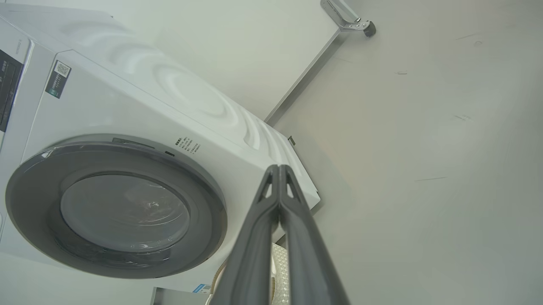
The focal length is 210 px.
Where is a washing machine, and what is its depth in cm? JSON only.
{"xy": [138, 155], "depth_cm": 42.7}
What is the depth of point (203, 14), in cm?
84.9
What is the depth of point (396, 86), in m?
0.667
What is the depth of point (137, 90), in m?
0.416
